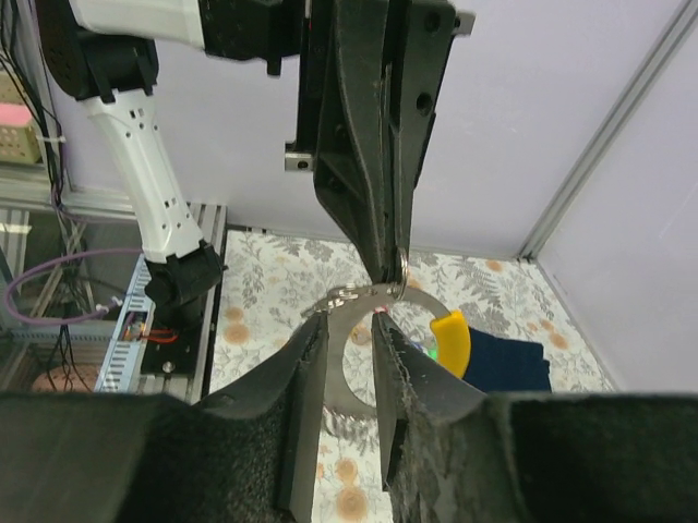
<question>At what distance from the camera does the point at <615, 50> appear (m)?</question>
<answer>about 0.758 m</answer>
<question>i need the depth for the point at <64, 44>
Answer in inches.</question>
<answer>about 15.6 in</answer>
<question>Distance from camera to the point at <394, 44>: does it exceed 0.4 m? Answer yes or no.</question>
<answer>no</answer>
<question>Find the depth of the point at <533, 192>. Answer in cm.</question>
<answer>about 95.4 cm</answer>
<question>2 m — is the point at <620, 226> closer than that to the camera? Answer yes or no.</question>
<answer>yes</answer>
